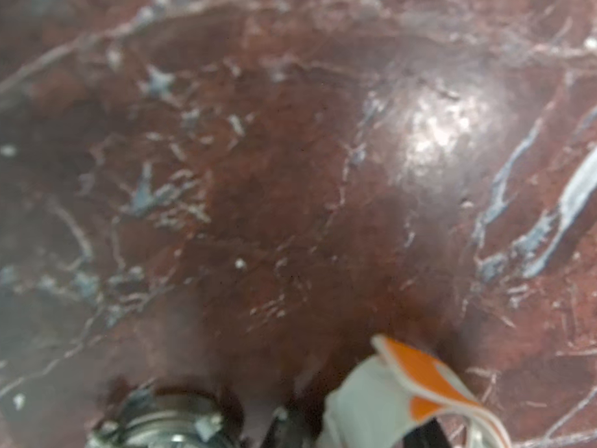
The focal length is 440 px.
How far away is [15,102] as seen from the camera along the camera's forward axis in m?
0.066

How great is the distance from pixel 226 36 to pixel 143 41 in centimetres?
1.1

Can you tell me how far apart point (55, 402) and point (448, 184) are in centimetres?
8.6

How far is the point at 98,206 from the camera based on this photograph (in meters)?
0.075

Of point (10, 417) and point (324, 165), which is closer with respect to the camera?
point (324, 165)

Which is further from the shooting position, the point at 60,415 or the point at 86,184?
the point at 60,415

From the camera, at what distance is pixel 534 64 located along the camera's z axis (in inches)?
2.52

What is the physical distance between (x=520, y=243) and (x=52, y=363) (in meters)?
0.091

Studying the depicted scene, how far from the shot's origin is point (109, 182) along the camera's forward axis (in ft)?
0.238

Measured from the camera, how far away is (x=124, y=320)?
87mm

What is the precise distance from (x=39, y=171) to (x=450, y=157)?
0.065 metres

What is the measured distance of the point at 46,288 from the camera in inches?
3.24

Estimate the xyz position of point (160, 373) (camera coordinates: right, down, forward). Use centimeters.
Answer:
(-2.6, 2.7, 9.3)

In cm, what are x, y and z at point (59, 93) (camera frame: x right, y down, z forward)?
(-3.4, -1.8, 6.5)

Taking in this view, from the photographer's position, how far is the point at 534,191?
0.248ft

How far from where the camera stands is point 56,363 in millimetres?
91

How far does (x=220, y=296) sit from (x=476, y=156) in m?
0.052

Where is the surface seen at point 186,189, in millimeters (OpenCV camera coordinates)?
(-18, -6, 74)

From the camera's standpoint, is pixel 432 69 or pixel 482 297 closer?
pixel 432 69

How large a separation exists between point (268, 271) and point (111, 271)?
0.088 ft

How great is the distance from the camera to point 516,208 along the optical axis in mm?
77
